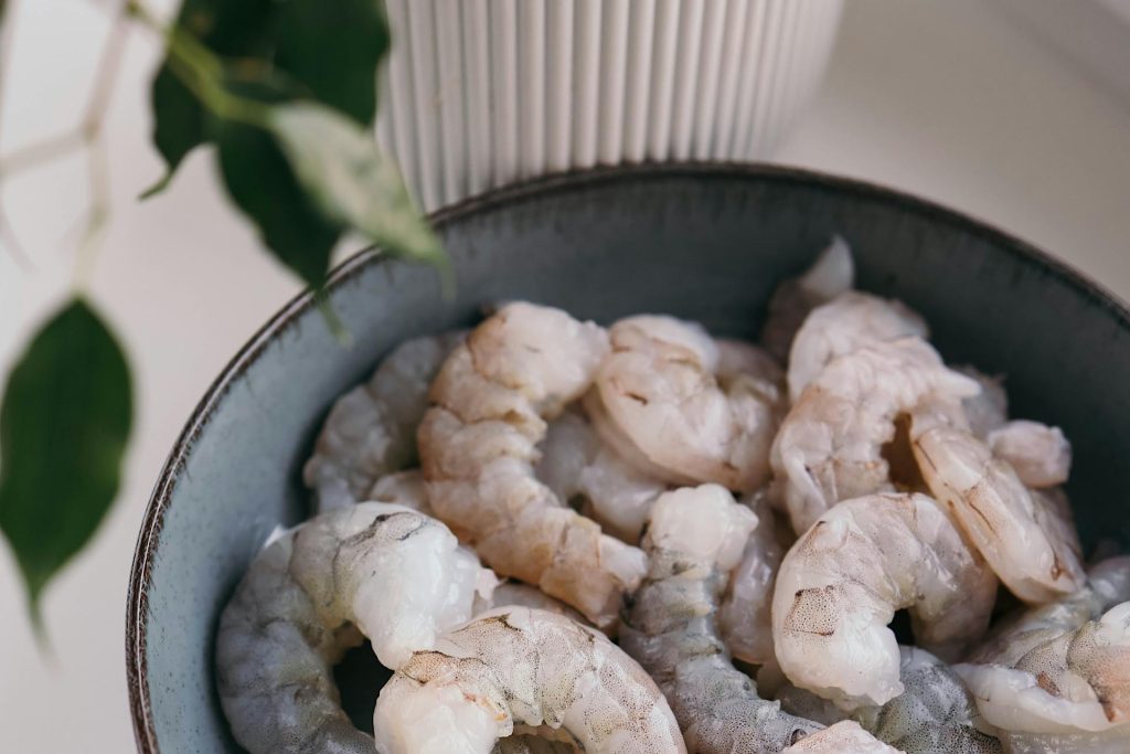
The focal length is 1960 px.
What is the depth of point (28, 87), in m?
0.451
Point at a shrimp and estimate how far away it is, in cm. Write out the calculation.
Location: (505, 457)
Endpoints: (487, 319), (600, 626)
Span in the image = sqrt((600 - 487)**2 + (626 - 319)**2) = 327 px
Physical span ~ 5.8 cm
Depth = focal length * physical span / span in the image = 1960 * 5.8 / 327 = 34.8 cm
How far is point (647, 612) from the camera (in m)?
0.331
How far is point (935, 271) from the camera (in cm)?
37.4
